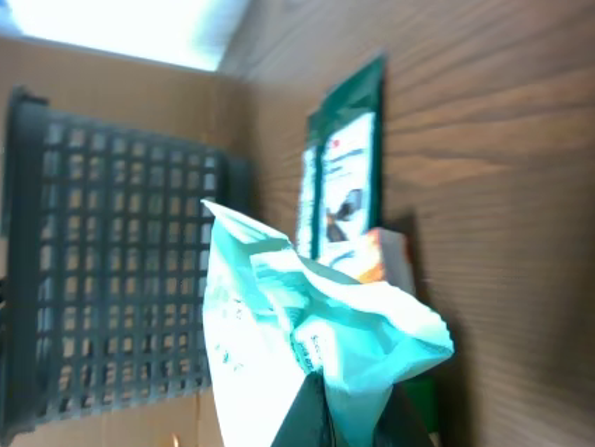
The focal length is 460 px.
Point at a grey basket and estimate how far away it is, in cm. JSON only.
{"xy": [107, 184], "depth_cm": 53.7}
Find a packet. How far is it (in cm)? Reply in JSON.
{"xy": [350, 114], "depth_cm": 33.5}
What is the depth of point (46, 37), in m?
0.885
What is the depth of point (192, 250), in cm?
59.8
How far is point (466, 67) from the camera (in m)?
0.229
